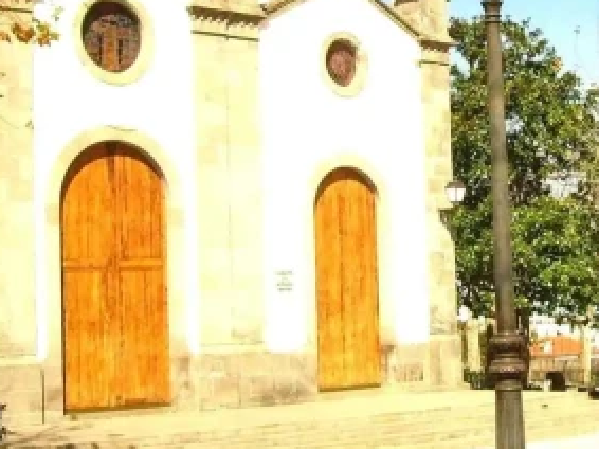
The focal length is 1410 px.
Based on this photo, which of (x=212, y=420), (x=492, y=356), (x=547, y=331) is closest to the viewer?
(x=492, y=356)

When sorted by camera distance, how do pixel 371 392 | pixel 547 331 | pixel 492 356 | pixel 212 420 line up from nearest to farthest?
pixel 492 356
pixel 212 420
pixel 371 392
pixel 547 331

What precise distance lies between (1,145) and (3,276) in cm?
189

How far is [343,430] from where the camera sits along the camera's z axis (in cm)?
1950

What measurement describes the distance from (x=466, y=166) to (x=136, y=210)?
1158 cm

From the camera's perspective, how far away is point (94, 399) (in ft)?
71.3

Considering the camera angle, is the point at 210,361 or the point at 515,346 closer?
the point at 515,346

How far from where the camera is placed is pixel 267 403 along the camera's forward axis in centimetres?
2319

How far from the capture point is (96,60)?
22178 mm

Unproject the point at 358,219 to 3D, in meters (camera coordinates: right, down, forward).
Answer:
(1.06, -0.09, 25.19)

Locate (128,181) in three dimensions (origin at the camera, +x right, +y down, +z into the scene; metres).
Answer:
(-2.67, -0.68, 22.41)

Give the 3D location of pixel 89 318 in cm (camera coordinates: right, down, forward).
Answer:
(-316, 143, 2181)

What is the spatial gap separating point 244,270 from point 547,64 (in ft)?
39.8

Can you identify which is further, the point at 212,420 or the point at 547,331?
the point at 547,331

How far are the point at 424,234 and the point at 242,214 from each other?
4.07 meters

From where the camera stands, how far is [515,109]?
107 feet

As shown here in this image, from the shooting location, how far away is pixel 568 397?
24.0 metres

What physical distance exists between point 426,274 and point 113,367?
647 centimetres

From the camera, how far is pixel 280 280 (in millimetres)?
23676

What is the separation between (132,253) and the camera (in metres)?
22.4

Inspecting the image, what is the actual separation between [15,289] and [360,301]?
6.72 meters

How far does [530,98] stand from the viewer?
32252 mm

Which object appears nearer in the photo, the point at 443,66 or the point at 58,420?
the point at 58,420
